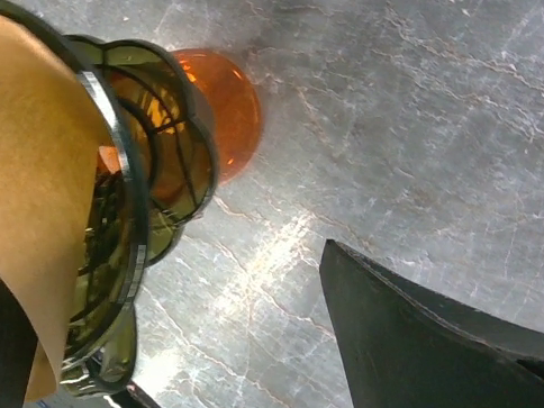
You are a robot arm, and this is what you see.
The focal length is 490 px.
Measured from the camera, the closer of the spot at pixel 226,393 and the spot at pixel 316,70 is the spot at pixel 316,70.
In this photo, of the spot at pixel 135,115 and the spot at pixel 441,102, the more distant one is the spot at pixel 441,102.
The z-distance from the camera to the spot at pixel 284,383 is thirty-six centimetres.
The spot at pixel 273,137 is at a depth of thirty-one centimetres.
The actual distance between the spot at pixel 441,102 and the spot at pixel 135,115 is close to nineteen centimetres.
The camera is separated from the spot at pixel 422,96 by twenty-nine centimetres.
